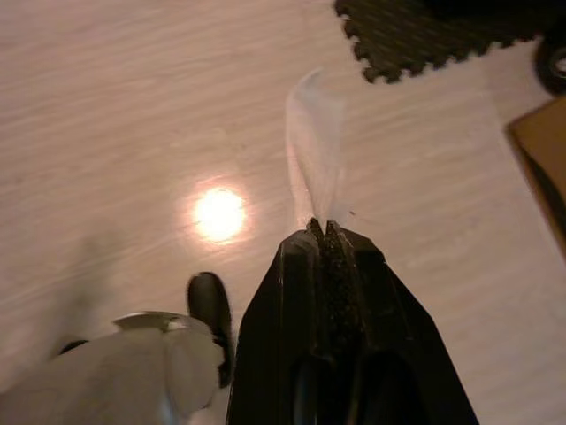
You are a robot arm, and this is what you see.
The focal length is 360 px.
Of the point at (467,402) and the point at (259,189), which has the smaller depth? -> point at (467,402)
Work out how far the point at (54,129) is from the point at (196,243). (in millimeters) -> 451
Quick one: depth of the point at (133,33), in millimeters? -> 835
